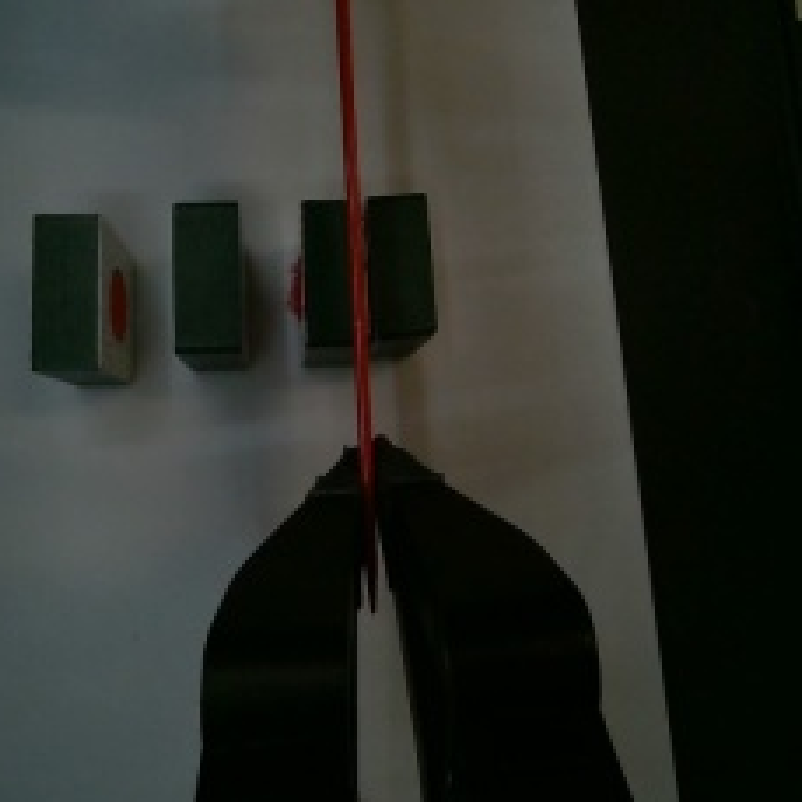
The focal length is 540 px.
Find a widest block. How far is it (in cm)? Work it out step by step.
Location: (85, 302)
Edge pixels: (33, 299), (131, 299)
Size in the image = 131 − 33 = 98 px
Real size ≈ 3.1 cm
Depth = focal length × real size ÷ size in the image = 540 × 3.1 ÷ 98 = 17.1 cm
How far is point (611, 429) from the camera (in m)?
0.205
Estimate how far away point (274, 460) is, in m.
0.196
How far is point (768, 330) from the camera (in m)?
0.213
